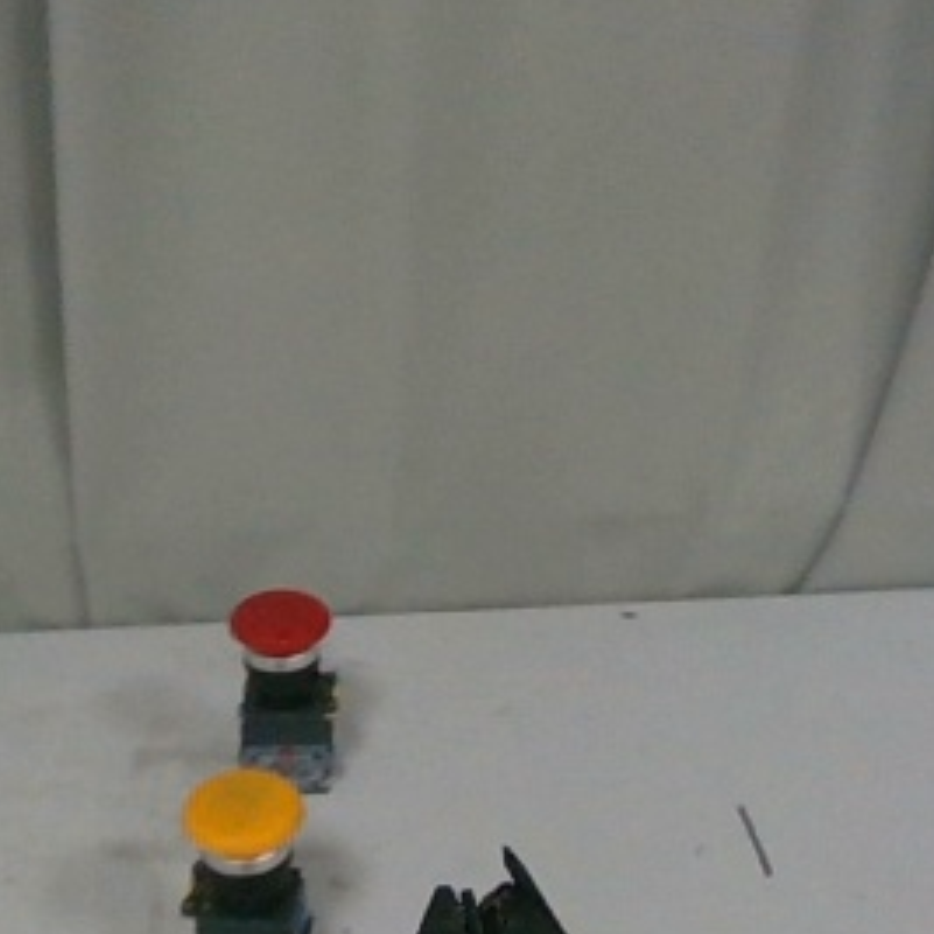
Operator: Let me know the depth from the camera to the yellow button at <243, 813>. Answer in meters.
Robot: 0.428
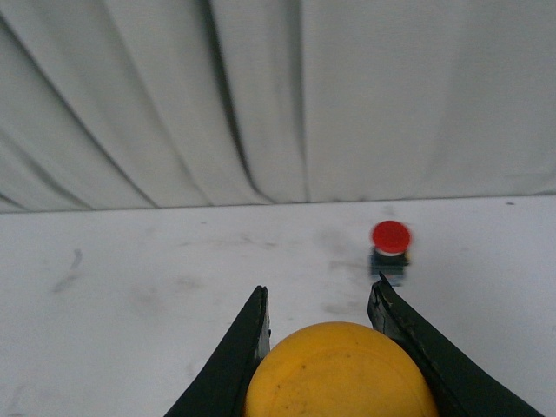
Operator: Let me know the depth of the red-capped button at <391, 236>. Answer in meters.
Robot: 0.332
